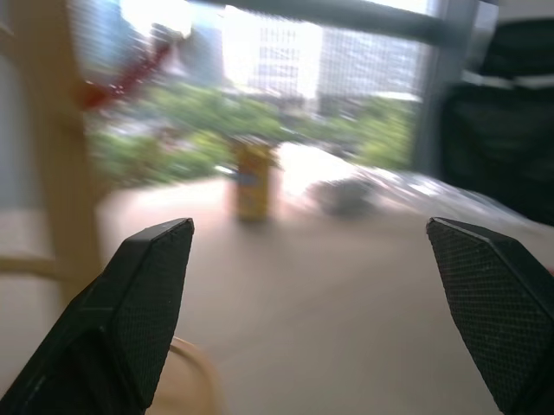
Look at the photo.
[request] Say the depth of the spot at (447, 252).
[reply] The camera is 91 millimeters from the spot at (447, 252).
[request] Of the spot at (44, 69) and the spot at (518, 328), which lies nearer to the camera?
[reply] The closer one is the spot at (518, 328).
[request] How far would I have to move to get from the spot at (493, 280) to the spot at (473, 272) in a straight line?
[reply] 7 millimeters or so.
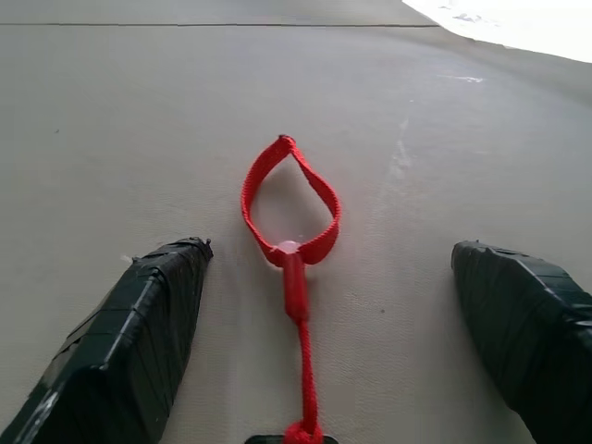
[request] Say the depth of the spot at (318, 134).
[reply] The camera is 144 millimeters from the spot at (318, 134).
[request] How far would I have to move to get from the spot at (165, 270) to the spot at (129, 166) in a straight line?
[reply] 72 millimeters or so.
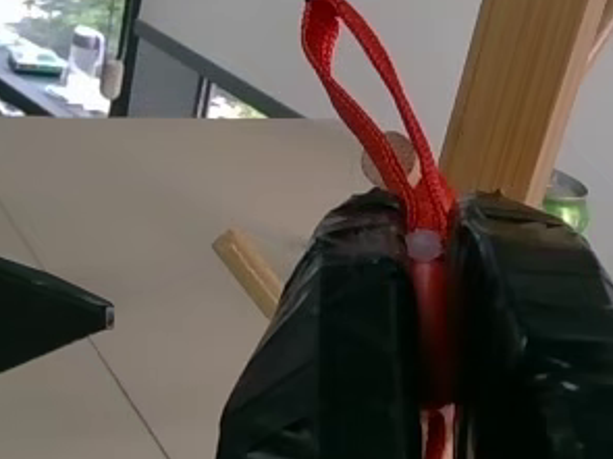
[request] Say the depth of the spot at (545, 312).
[reply] The camera is 67 millimeters from the spot at (545, 312).
[request] How far would I have to move to get from the spot at (404, 312) to the spot at (545, 312) in a straight line?
[reply] 11 millimeters or so.
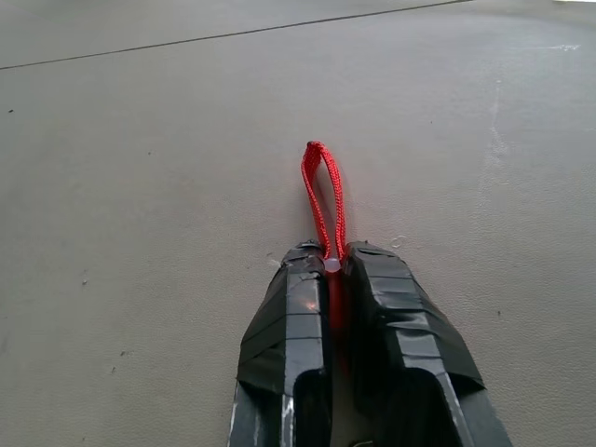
[request] Say the depth of the spot at (517, 415).
[reply] The camera is 77 millimeters from the spot at (517, 415).
[request] How far would I have to move to get from the spot at (415, 133) to the spot at (485, 240) in a straight line?
[reply] 50 millimeters or so.
